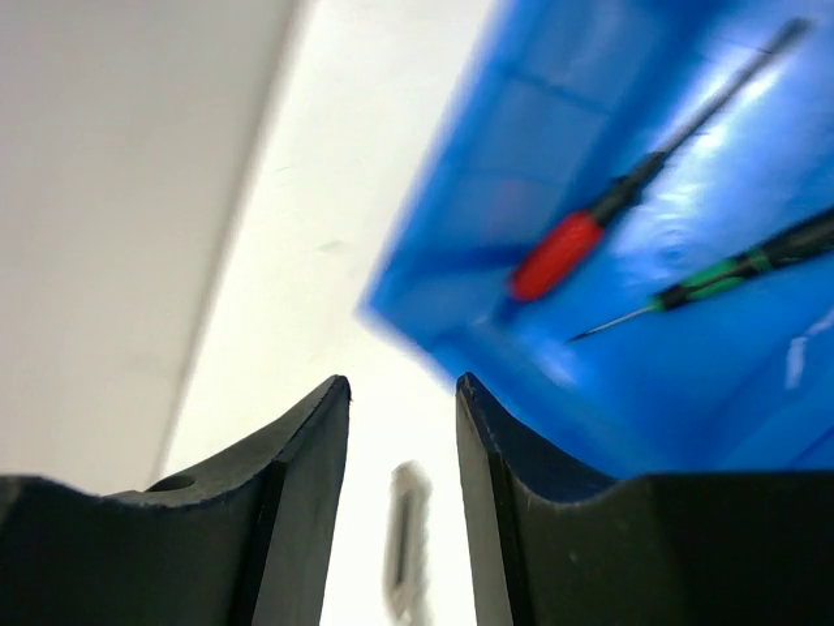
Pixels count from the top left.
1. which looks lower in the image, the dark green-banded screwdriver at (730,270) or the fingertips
the fingertips
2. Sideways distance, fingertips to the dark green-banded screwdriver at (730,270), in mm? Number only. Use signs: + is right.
+145
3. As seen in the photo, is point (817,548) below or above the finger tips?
below
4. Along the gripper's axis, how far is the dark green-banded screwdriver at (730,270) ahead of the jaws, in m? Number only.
0.082
